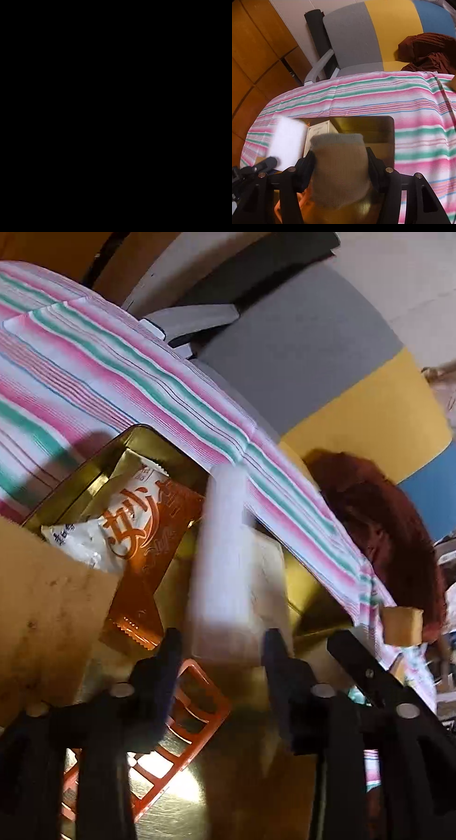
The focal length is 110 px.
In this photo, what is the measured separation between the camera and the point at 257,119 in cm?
50.4

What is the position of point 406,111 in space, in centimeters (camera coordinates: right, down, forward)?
(13.7, -0.3, 20.3)

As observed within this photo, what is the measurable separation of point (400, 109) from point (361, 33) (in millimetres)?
705

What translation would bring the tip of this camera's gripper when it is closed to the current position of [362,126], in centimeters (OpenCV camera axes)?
(3.9, -2.0, 7.0)

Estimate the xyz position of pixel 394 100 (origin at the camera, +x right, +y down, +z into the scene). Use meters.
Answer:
(0.123, -0.030, 0.235)

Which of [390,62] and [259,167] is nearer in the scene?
[259,167]

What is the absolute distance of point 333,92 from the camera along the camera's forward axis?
343 mm

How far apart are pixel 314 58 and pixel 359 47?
0.70 metres

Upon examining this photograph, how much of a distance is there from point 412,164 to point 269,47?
3.862 ft

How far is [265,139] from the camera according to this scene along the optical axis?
33.7 centimetres

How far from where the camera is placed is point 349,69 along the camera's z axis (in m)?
0.82

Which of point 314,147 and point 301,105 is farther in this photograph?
point 301,105

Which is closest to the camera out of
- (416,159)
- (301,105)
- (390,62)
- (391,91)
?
(416,159)

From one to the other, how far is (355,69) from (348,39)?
259mm

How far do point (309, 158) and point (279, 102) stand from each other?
525 mm

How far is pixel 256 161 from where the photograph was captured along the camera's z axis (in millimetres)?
165

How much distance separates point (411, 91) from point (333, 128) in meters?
0.21

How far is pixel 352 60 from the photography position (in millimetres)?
806

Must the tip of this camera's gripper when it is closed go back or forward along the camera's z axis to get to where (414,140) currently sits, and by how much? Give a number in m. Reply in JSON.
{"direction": "forward", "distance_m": 0.034}

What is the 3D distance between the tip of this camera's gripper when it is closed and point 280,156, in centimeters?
10.2

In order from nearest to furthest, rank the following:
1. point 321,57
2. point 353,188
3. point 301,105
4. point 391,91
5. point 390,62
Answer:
point 353,188 → point 391,91 → point 301,105 → point 390,62 → point 321,57

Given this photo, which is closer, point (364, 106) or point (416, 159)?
point (416, 159)

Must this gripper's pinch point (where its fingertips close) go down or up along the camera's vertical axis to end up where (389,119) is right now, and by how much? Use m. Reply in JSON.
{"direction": "up", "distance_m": 0.036}

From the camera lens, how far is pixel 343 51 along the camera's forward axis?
2.545ft

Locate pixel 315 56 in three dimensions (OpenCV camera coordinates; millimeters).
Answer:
(-345, -701, 1155)

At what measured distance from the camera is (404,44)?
0.51 m

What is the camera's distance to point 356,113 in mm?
256
